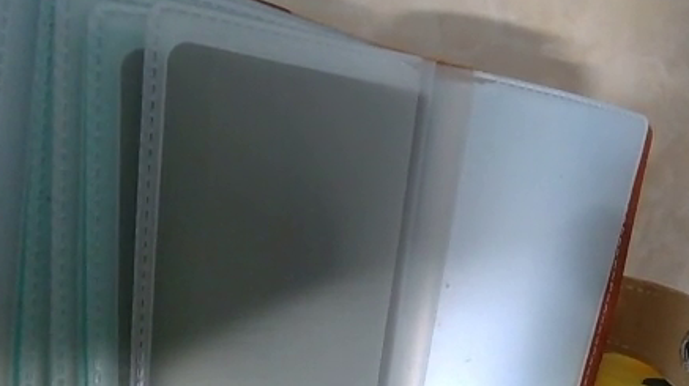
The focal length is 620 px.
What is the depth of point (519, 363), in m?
0.143
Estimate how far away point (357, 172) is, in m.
0.110
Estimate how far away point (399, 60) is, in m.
0.112
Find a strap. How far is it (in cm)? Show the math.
Pixel: (664, 328)
Edges: (656, 367), (687, 295)
Span in pixels = sqrt((687 - 656)^2 + (367 - 295)^2) = 78 px
Physical span: about 2.0 cm
Depth = focal length * physical span / span in pixels = 620 * 2.0 / 78 = 15.9 cm
